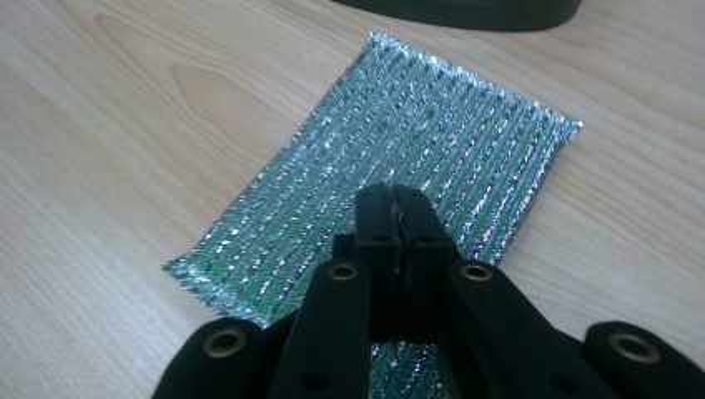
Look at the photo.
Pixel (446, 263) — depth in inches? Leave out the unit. 3.1
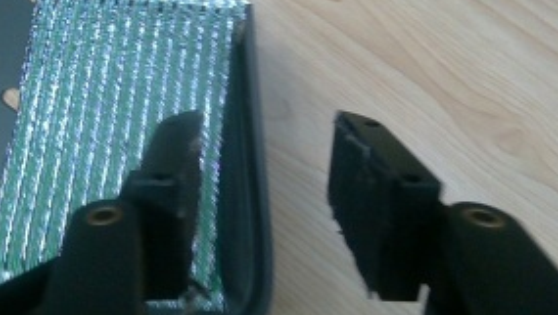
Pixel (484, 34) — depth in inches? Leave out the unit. 8.7
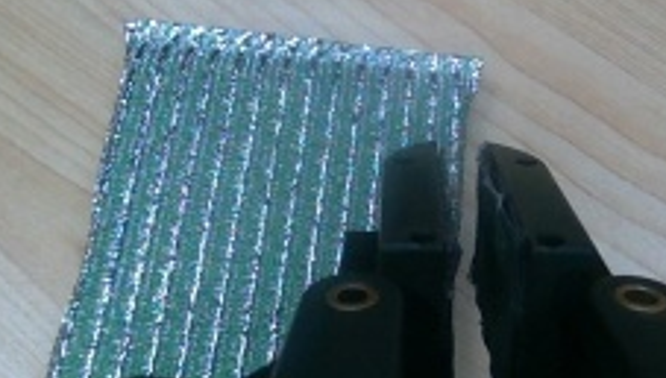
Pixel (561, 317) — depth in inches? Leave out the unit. 3.0
